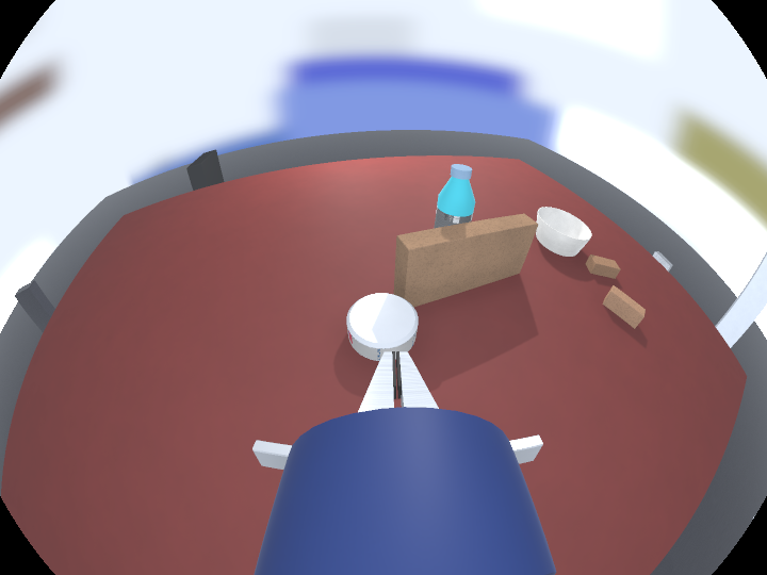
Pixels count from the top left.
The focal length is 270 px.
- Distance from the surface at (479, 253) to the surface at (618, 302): 287 millimetres
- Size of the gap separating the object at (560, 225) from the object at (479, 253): 116 millimetres
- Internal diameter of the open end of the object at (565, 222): 130 millimetres
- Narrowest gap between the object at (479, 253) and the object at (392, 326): 6 millimetres
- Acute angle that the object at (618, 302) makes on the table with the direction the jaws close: 50 deg
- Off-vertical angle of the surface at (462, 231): 90 deg
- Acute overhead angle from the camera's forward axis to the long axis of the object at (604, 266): 80 deg
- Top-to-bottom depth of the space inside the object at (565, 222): 51 millimetres
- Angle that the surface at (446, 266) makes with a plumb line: 0 deg
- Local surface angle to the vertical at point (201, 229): 90 deg
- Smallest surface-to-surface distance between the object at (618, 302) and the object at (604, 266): 69 millimetres
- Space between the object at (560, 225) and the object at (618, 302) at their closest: 111 millimetres
